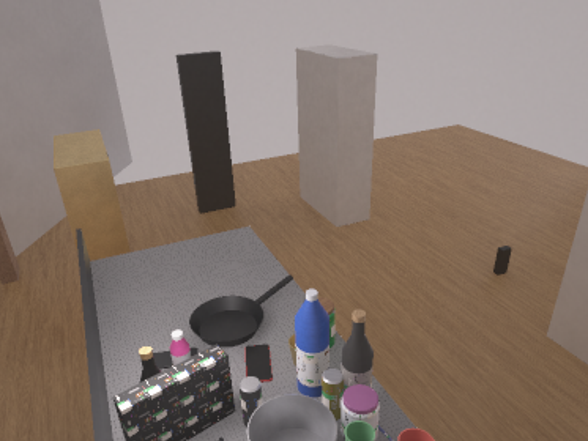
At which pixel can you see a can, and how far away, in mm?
(333, 391), 1145 mm

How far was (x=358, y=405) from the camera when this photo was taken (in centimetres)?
108.3

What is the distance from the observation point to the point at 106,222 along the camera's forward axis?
2.63 meters

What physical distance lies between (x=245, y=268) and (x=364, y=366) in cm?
84.5

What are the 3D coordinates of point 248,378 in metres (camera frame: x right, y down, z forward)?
(-0.113, 0.392, 1.153)

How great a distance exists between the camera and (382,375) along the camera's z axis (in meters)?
2.62

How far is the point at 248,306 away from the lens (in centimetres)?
161.0

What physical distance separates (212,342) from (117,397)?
1.416 ft

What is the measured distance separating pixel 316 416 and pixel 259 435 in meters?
0.14

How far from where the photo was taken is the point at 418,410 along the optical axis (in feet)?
7.85

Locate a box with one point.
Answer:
(175, 405)

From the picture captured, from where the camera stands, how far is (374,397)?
43.44 inches

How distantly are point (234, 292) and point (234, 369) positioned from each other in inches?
15.78

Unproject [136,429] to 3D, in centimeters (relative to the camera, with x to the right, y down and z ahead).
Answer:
(-35.2, 46.8, 103.4)

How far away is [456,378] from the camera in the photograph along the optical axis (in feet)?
8.47

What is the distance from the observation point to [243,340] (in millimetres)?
1458
